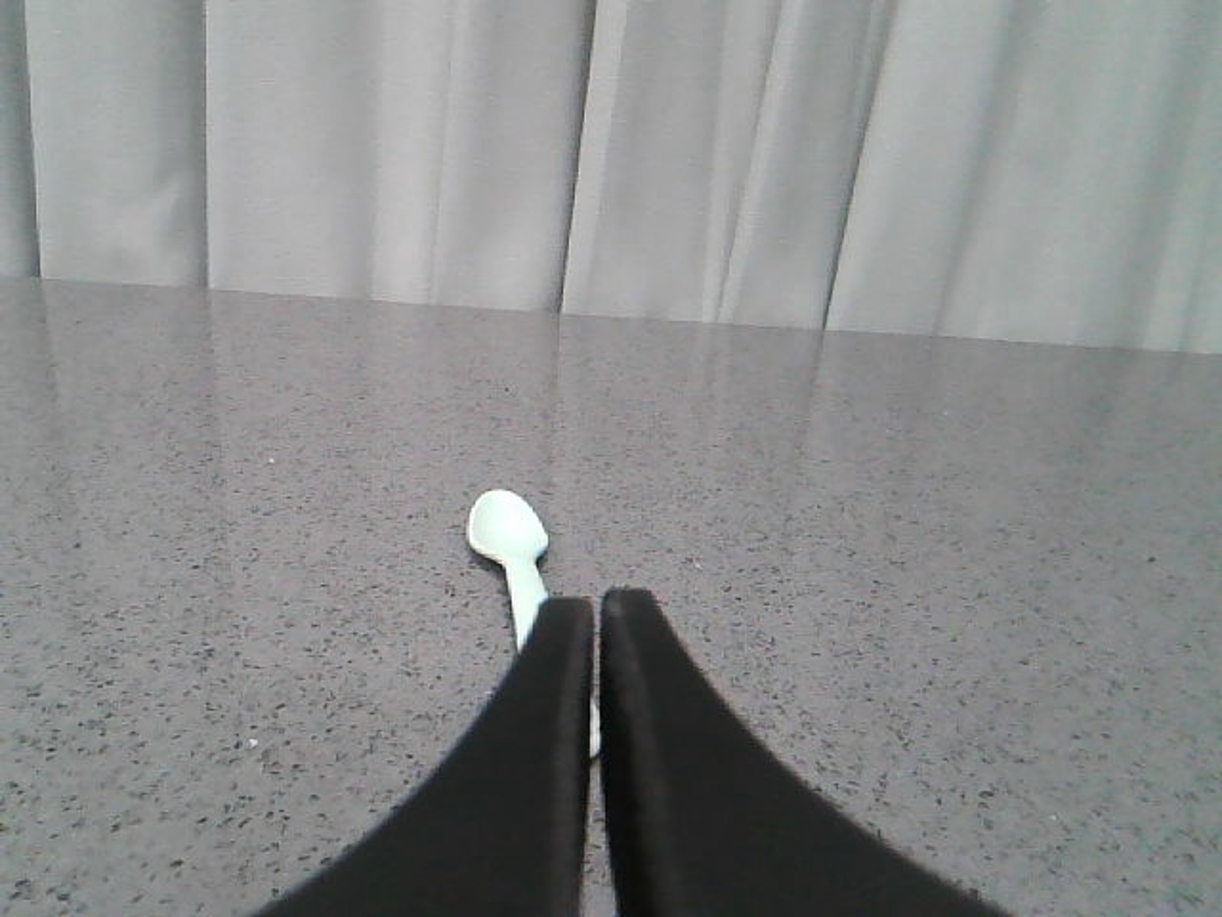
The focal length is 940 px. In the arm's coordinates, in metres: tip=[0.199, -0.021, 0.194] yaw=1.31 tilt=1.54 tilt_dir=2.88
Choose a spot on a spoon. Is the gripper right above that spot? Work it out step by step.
Spoon: at (510, 543)
Going straight down, the gripper lands: below the image
Offset right in the image ≈ -0.012 m
Offset up in the image ≈ 0.229 m
Image right, in the arm's axes = (cos(yaw), sin(yaw)) = (cos(1.31), sin(1.31)) = (0.258, 0.966)
Image up, in the arm's axes = (-sin(yaw), cos(yaw)) = (-0.966, 0.258)
Move = offset right * image right + offset up * image up = -0.012 * (0.258, 0.966) + 0.229 * (-0.966, 0.258) = (-0.224, 0.047) m
Goal = tip + move = (0.199, -0.021) + (-0.224, 0.047) = (-0.025, 0.026) m
Length of the move = sqrt((-0.224)^2 + 0.047^2) = 0.229 m
Lined up (within 0.02 m)? 0.229 >= 0.02, so no
